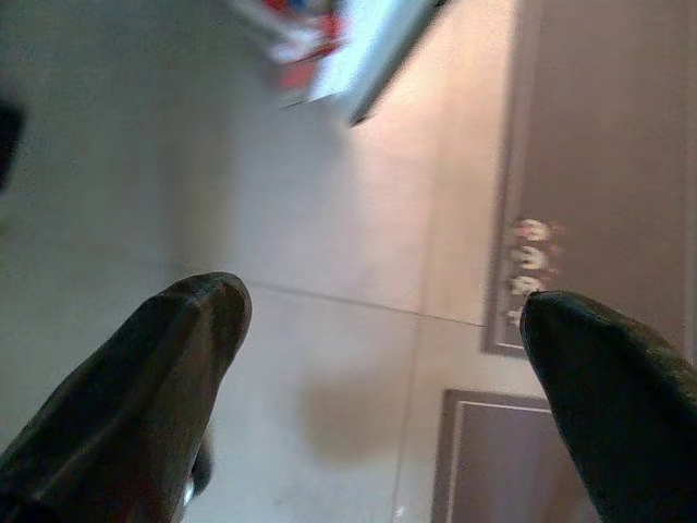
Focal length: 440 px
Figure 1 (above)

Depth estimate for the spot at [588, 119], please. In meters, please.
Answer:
0.817m
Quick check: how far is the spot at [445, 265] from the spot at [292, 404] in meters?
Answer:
0.311m
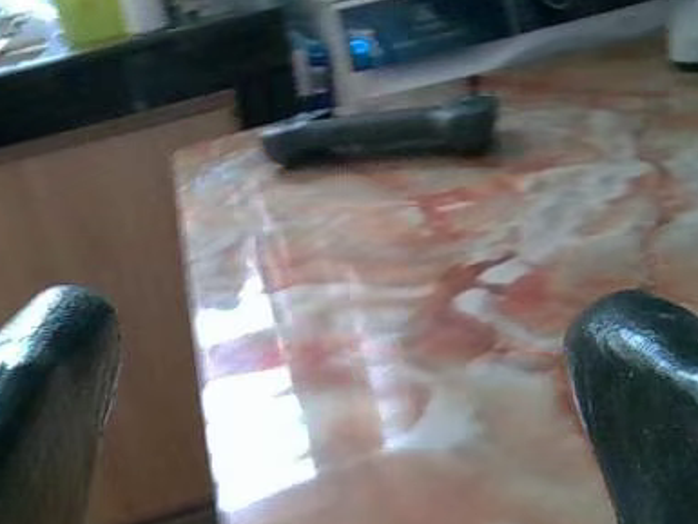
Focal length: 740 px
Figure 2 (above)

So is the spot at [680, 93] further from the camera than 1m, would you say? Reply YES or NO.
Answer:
NO
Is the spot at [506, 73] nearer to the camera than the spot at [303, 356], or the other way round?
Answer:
The spot at [303, 356]
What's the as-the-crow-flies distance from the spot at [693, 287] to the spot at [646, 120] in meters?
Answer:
0.245m
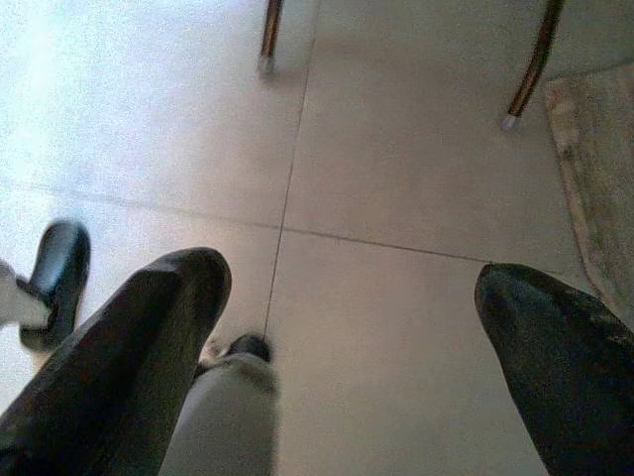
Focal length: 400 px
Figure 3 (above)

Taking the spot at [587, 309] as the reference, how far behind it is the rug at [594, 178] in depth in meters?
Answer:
0.552m
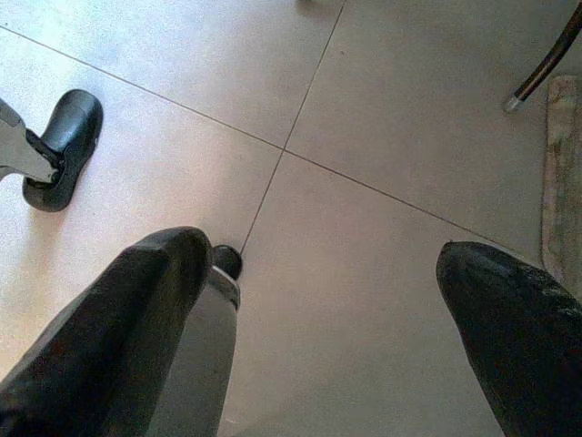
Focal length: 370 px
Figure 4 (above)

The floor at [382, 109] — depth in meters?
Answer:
0.586m
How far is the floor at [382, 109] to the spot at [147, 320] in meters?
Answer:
0.579m
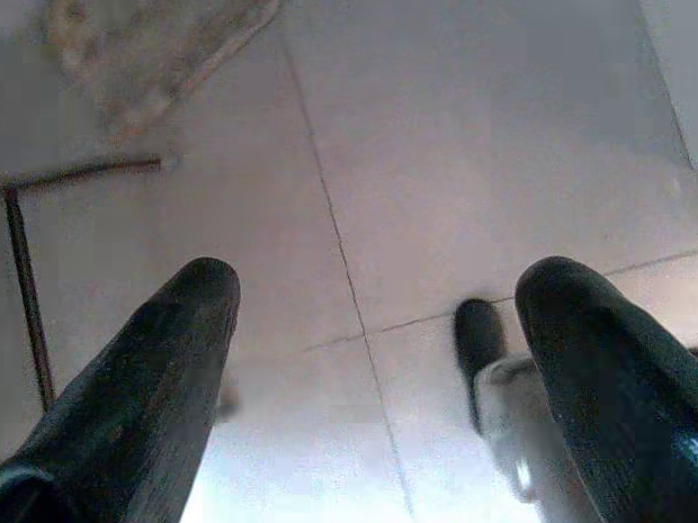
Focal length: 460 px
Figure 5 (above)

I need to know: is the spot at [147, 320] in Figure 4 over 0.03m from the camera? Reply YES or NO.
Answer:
YES
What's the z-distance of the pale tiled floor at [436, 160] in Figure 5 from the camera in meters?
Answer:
0.627m
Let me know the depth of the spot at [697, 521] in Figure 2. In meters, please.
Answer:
0.073m
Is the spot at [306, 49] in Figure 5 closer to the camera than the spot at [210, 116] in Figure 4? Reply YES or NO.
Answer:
NO
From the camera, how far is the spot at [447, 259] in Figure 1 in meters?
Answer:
0.693m
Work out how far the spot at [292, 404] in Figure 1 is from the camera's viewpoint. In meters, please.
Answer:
0.612m
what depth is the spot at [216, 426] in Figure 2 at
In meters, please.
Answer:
0.288m
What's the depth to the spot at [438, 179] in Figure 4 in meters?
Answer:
0.607m
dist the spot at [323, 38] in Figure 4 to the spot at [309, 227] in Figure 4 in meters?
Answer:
0.297m
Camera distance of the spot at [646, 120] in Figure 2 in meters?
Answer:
0.537m
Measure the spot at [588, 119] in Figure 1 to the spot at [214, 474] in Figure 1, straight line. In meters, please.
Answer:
0.860m
